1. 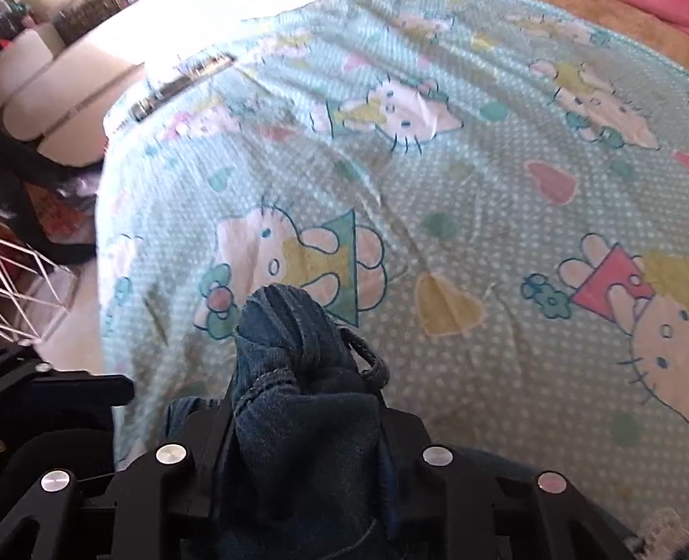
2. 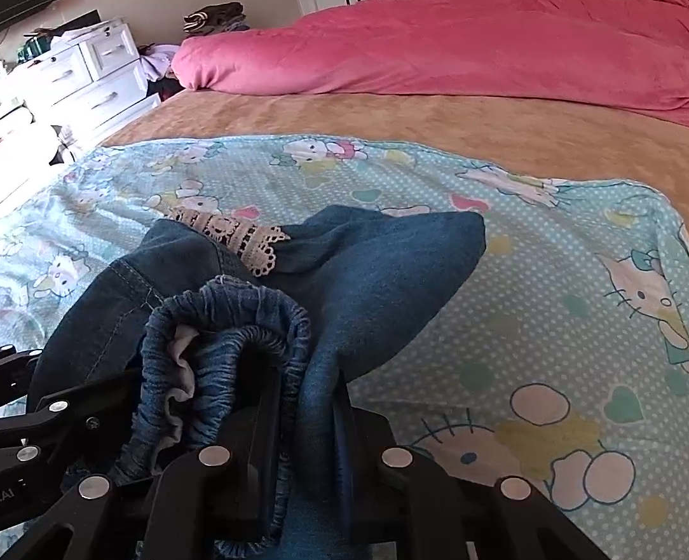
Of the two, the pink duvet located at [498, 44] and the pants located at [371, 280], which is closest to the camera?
pants

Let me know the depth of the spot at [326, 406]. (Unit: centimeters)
10.5

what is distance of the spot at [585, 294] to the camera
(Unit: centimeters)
23.1

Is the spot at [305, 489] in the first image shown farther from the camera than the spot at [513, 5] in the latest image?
No.

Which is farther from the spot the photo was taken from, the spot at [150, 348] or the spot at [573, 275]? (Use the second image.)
spot at [573, 275]

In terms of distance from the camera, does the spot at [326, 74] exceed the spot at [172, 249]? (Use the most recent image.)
Yes.

